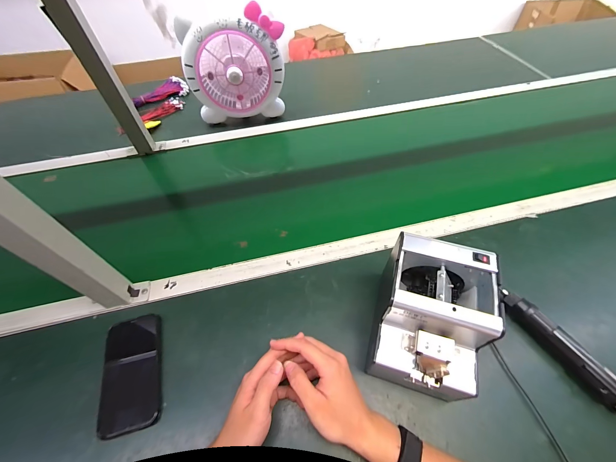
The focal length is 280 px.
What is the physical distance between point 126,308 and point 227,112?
0.568 m

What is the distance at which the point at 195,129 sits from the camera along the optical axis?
2.693ft

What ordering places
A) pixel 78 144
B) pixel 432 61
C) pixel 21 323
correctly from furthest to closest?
pixel 78 144 → pixel 432 61 → pixel 21 323

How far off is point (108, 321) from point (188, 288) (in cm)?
13.7

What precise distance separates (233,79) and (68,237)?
1.739ft

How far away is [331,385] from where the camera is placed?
1.069 feet

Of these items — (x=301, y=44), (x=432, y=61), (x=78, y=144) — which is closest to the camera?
(x=432, y=61)

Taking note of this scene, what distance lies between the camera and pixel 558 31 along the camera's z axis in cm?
120.1

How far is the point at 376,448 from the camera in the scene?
313 mm

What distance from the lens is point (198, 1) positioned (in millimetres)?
1784

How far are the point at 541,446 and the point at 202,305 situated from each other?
52.9 centimetres

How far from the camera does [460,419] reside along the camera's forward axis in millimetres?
379

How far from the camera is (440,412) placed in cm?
38.4

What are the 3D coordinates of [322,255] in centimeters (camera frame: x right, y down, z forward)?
(2.9, 4.8, 54.0)

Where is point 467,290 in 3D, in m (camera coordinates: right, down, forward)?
(0.229, 0.086, 0.396)

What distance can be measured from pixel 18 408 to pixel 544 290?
88.9cm

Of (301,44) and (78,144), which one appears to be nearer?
(78,144)

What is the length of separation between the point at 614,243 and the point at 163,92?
1.240 meters

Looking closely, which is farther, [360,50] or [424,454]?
[360,50]

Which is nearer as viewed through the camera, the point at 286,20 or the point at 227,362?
the point at 227,362

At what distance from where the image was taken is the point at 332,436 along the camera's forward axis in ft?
1.047

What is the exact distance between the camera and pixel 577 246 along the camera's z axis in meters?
0.545

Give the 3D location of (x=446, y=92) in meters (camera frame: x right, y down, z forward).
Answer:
(0.476, -0.478, 0.946)
